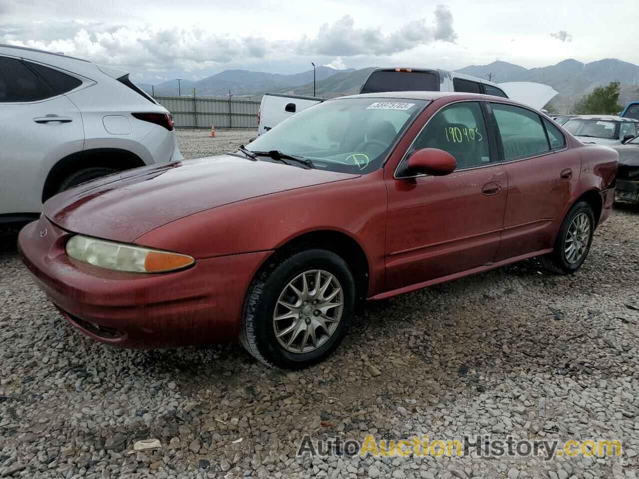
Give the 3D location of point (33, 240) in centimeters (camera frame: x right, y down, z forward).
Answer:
(-159, 1, 275)

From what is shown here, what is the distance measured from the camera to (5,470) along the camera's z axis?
6.49ft

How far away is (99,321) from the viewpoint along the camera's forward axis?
7.41ft

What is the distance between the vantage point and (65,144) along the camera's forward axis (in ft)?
13.5

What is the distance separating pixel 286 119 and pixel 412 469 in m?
2.81

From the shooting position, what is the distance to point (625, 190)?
7.45 m

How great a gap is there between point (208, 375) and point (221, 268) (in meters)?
0.72

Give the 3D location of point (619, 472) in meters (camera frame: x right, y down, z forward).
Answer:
(1.26, 0.98, 2.07)

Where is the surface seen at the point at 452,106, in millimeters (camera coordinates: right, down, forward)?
(919, -922, 3420)

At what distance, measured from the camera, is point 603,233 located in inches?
242

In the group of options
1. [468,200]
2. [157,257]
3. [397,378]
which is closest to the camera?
[157,257]

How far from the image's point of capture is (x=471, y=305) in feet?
12.4

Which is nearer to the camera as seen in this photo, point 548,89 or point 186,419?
point 186,419

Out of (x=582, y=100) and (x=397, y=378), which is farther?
(x=582, y=100)

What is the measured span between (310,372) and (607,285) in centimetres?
296

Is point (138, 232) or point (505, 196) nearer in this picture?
point (138, 232)

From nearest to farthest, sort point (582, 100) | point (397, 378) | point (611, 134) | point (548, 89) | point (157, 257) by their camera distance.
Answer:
1. point (157, 257)
2. point (397, 378)
3. point (611, 134)
4. point (548, 89)
5. point (582, 100)

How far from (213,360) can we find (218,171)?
1115mm

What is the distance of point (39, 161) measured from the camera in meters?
4.04

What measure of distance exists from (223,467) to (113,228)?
3.94ft

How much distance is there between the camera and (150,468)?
203 cm

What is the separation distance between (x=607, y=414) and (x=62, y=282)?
8.97 ft

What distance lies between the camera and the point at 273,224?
8.08 feet
